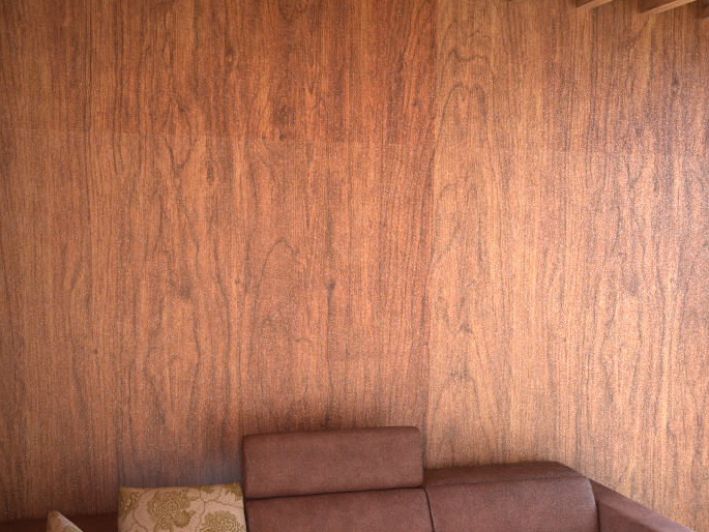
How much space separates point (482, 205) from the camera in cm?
345

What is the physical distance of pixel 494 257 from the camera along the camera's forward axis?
11.4 feet

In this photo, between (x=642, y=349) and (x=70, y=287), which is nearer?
(x=70, y=287)

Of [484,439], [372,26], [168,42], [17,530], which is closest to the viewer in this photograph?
[17,530]

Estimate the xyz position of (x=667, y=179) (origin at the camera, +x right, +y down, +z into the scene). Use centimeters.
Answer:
(125, -34, 368)

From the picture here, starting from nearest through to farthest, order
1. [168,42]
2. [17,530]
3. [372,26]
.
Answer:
[17,530]
[168,42]
[372,26]

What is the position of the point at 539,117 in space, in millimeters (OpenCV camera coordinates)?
(701, -560, 3504)

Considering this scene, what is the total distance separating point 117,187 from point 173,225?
0.72 feet

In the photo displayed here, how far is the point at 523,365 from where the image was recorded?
354 centimetres

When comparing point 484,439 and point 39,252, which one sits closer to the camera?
point 39,252

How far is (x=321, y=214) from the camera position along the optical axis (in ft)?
10.7

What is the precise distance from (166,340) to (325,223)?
693mm

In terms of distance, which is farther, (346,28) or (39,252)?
(346,28)

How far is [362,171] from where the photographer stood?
10.9ft

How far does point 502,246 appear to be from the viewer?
349 centimetres

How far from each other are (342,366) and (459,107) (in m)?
1.05

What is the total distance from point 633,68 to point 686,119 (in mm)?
311

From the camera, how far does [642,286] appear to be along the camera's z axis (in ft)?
12.1

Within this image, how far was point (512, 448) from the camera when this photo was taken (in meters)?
3.55

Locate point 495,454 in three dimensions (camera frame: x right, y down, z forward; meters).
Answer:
(0.54, 0.73, 3.52)

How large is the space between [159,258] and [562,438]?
5.63ft

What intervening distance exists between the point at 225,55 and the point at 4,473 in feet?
5.18

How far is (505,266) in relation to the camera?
3.49m
